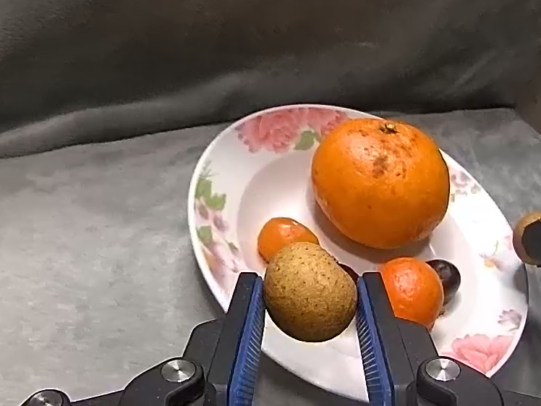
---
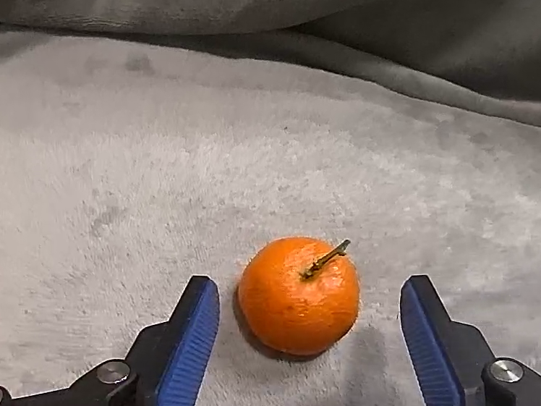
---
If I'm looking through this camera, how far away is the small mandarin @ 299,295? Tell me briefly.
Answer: Approximately 4.8 inches.
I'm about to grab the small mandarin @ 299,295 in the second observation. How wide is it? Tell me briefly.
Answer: My estimate is 1.5 inches.
